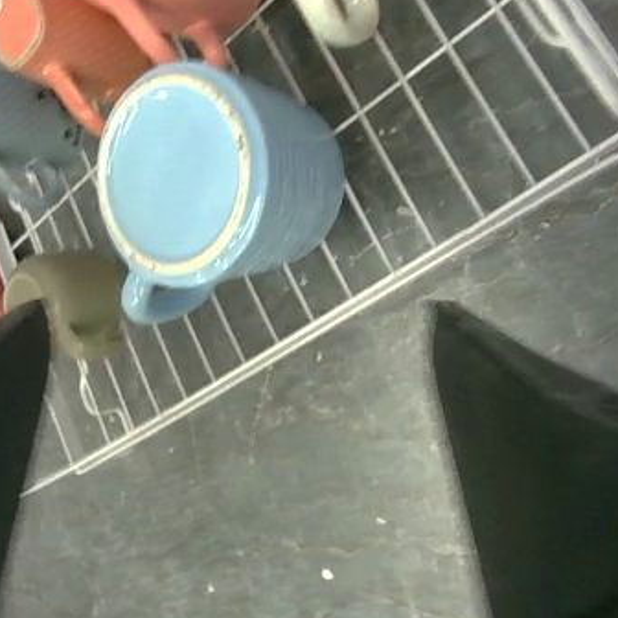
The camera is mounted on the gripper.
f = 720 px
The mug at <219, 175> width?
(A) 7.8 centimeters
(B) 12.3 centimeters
B
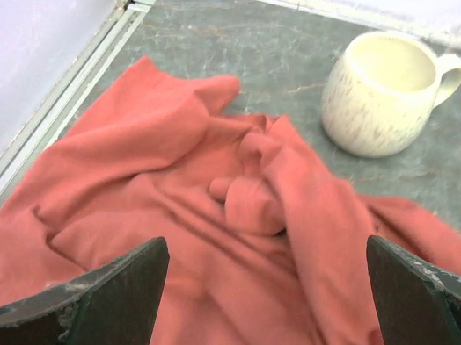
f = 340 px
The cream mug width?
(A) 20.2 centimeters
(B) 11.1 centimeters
B
